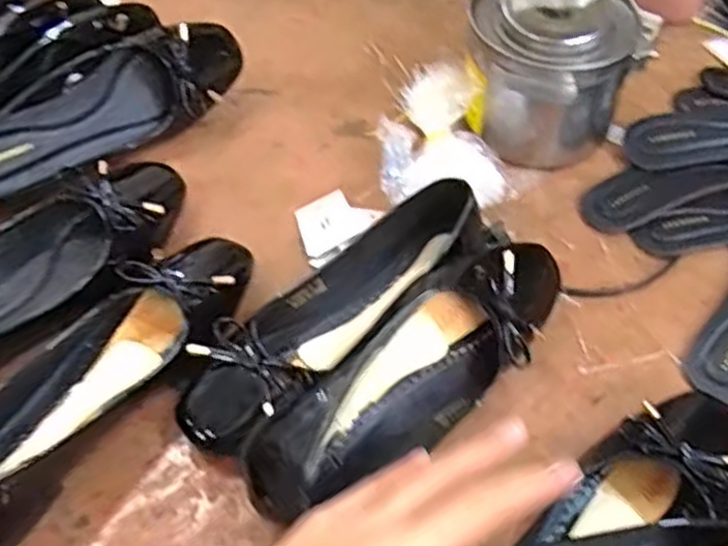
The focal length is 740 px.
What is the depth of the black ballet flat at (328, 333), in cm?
49.4
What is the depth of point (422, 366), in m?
0.428
